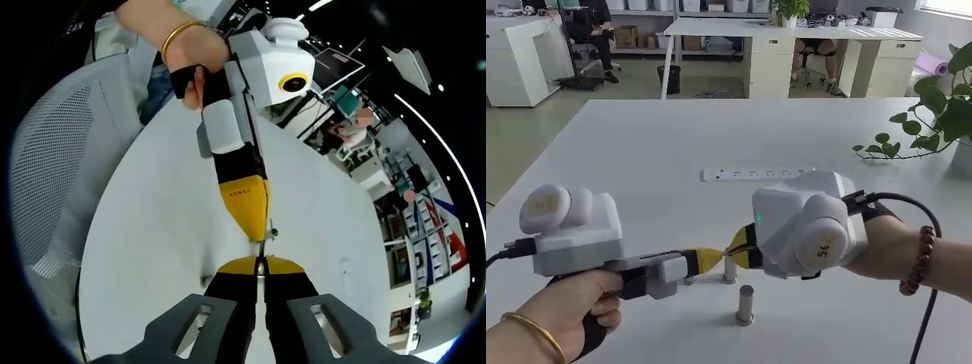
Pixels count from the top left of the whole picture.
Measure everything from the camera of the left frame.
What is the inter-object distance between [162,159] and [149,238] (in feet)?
0.47

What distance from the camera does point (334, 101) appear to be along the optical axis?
1.46m

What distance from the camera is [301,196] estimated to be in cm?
41.8

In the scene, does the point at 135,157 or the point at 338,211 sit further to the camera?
the point at 338,211

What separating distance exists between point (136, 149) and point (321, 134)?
245.9 cm

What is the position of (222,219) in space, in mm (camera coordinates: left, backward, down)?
(51, -266, 57)

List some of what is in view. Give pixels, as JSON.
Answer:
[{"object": "thin cotter pin", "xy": [261, 249]}, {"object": "mesh chair", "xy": [68, 173]}]

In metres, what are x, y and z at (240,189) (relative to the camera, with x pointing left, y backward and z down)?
(0.007, -0.095, 0.002)

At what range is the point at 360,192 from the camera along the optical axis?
754mm

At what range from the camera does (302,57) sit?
9.2cm

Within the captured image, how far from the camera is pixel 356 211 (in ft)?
1.99

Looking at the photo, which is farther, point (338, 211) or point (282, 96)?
point (338, 211)

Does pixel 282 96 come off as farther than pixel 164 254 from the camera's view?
No

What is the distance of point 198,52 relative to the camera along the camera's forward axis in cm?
9.3

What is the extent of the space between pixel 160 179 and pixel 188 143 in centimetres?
10.3

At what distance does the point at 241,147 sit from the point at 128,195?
0.701 feet

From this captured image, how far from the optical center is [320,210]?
1.443 ft

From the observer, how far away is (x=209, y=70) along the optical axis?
0.334 ft
